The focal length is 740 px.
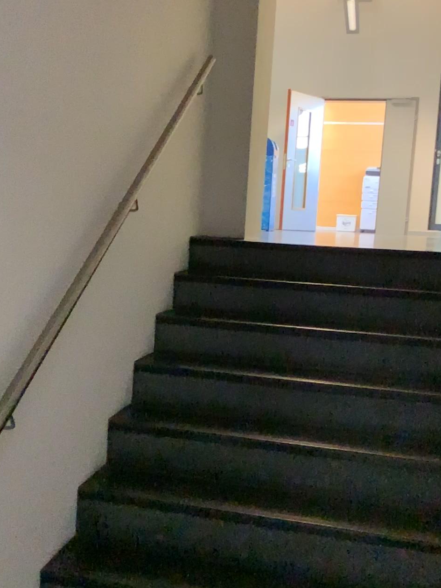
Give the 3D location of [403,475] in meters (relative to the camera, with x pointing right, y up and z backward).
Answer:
(0.62, -0.62, -2.56)

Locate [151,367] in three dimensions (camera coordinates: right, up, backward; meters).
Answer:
(-0.29, -0.31, -3.11)

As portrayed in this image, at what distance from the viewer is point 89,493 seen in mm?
2559

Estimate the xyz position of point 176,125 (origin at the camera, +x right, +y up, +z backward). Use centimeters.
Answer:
(-20, 77, -337)

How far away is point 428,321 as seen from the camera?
3.25 metres

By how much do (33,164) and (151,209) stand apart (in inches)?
44.9

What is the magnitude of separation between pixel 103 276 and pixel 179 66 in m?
1.30

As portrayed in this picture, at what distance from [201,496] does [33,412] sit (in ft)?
2.45

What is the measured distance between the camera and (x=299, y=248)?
3.78m

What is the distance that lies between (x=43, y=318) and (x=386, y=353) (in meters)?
1.54

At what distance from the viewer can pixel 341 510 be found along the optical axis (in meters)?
2.46

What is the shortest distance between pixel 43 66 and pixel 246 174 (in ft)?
7.39

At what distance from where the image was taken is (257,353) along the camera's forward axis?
3.13m

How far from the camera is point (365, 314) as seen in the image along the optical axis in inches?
131

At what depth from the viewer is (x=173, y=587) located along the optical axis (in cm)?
224

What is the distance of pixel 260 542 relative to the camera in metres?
2.39

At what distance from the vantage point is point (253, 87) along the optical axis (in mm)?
4060

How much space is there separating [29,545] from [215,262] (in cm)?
180
